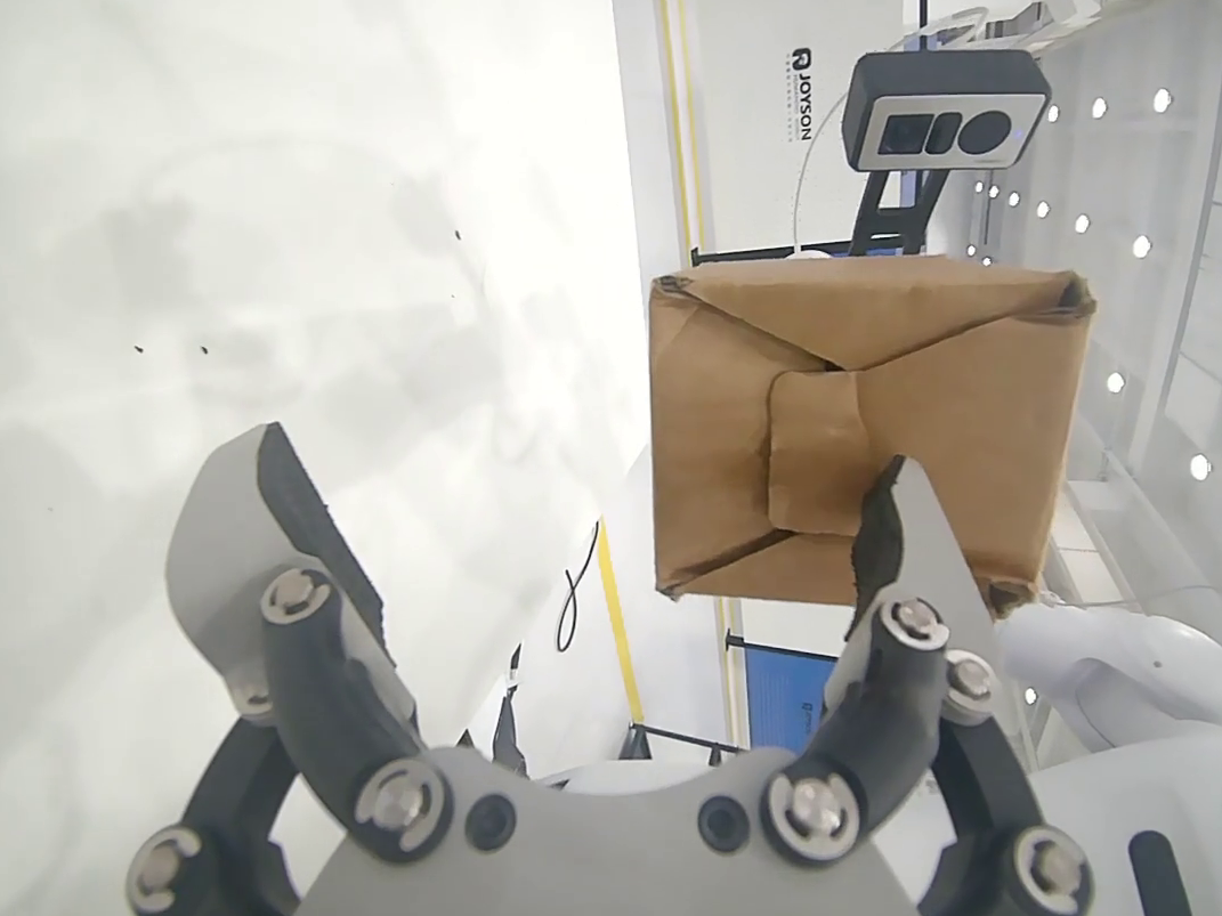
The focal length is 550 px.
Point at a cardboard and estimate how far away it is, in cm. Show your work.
Location: (791, 377)
Edges: (653, 418), (1067, 439)
Span in the image = sqrt((1067 - 653)**2 + (439 - 418)**2) = 415 px
Actual span ~ 8.7 cm
Depth = focal length * actual span / span in the image = 550 * 8.7 / 415 = 11.5 cm
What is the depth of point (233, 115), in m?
0.226
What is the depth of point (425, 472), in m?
0.357
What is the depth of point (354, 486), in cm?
30.3
